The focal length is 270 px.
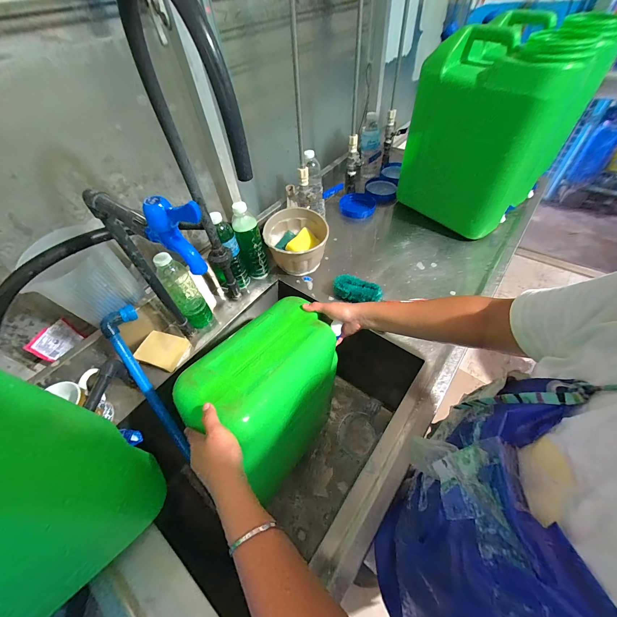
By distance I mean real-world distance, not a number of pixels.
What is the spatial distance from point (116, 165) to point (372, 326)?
621mm

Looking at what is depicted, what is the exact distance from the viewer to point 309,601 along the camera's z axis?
0.811ft

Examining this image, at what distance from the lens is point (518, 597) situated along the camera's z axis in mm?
173

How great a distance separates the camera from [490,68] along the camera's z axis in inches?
23.33

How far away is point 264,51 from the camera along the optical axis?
2.891ft

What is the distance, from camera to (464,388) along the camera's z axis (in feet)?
4.504

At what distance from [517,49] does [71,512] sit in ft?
3.496

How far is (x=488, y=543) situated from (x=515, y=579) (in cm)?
2.2

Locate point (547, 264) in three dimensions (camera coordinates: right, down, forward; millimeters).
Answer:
(1686, -313, 1933)

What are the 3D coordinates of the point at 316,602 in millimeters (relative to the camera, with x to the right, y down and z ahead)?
(8, 269, 250)

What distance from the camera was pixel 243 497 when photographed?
299 millimetres

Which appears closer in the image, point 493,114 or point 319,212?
point 493,114

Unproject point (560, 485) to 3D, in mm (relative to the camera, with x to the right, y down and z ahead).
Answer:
(180, 126, 195)

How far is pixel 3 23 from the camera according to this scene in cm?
50.7

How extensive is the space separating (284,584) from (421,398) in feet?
1.236

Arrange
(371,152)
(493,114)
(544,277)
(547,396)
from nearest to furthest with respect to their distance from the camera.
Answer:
(547,396)
(493,114)
(371,152)
(544,277)

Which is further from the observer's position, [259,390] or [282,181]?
[282,181]

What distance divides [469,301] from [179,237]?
432mm

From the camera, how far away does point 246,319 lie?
2.334ft

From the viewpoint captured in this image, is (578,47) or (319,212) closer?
(578,47)

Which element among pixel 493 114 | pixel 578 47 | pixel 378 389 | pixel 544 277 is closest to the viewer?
pixel 578 47

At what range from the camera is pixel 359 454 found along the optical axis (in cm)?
78.2

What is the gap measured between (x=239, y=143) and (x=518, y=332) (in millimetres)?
401
